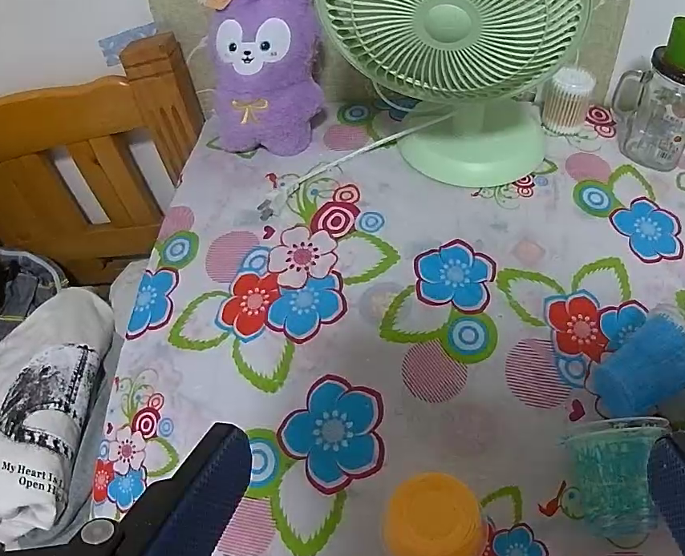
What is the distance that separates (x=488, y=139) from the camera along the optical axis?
525mm

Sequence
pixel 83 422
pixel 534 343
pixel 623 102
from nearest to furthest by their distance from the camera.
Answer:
pixel 534 343 → pixel 623 102 → pixel 83 422

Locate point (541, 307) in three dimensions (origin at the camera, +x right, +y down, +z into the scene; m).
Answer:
(0.177, 0.026, 0.415)

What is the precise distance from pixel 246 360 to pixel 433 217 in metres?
0.233

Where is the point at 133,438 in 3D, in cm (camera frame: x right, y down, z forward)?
(-19.2, 13.8, 39.8)

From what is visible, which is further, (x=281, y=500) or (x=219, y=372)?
(x=219, y=372)

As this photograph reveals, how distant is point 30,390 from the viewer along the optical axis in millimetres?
542

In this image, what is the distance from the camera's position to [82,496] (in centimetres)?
49.9

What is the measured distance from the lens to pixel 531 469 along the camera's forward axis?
33.4cm

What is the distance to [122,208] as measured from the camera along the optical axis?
30.81 inches

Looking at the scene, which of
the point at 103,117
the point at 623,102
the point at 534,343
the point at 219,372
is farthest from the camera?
the point at 103,117

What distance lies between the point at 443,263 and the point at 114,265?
718mm

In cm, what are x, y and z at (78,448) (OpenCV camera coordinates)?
(-34.2, 20.4, 53.0)

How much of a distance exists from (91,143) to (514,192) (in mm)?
605

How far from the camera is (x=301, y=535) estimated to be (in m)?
0.334

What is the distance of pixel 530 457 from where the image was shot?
13.40 inches

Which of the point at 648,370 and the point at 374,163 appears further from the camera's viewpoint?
the point at 374,163

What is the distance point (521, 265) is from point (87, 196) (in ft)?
2.408

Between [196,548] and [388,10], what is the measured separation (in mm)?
363

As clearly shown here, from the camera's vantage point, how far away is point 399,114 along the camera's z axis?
1.993ft

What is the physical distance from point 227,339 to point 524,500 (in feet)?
0.949

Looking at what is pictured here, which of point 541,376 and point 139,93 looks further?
point 139,93

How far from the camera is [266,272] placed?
483 millimetres
